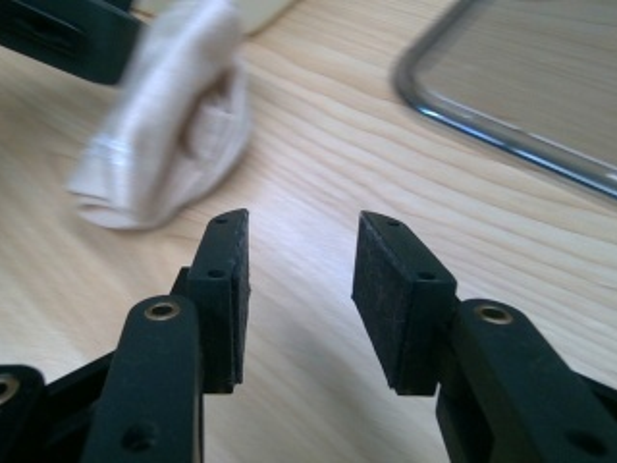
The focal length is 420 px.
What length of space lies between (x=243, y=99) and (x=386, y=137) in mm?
61

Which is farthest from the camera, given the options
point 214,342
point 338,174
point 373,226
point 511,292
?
point 338,174

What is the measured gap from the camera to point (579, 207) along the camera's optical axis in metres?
0.156

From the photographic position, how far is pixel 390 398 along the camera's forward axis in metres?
0.122

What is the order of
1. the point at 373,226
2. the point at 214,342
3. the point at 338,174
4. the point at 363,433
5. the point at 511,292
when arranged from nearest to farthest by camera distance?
the point at 214,342
the point at 373,226
the point at 363,433
the point at 511,292
the point at 338,174

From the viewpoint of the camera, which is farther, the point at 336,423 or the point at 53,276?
the point at 53,276

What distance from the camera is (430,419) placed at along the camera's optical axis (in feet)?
0.391

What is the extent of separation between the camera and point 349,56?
20.6 cm

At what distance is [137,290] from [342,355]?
0.241ft

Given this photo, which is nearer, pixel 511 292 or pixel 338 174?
pixel 511 292

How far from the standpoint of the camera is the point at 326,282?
142mm

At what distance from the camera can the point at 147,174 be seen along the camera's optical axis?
13.6cm

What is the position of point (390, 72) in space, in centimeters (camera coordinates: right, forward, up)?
(3.8, 19.9, 7.4)

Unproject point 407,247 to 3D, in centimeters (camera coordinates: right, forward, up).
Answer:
(2.0, 8.7, -0.3)

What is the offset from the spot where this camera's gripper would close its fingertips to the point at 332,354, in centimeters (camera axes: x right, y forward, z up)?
(0.9, 1.7, -2.9)

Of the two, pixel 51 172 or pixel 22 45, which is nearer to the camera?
pixel 22 45

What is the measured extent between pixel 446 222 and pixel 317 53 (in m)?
0.111

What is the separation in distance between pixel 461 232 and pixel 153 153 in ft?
0.358

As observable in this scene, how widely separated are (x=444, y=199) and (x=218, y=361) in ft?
0.366

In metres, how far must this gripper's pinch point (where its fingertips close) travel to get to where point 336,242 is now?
0.040

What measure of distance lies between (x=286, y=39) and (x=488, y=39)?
0.098 m

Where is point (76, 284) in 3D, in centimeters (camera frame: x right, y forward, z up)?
(-8.4, 14.4, -1.9)

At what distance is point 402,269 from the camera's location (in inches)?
3.13

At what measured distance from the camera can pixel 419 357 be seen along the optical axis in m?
0.081

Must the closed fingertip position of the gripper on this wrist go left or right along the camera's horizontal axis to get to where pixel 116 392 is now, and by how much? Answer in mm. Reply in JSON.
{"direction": "left", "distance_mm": 23}

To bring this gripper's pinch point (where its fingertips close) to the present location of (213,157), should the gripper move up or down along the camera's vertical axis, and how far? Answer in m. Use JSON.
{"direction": "up", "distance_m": 0.037}

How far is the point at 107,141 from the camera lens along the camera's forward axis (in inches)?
5.27
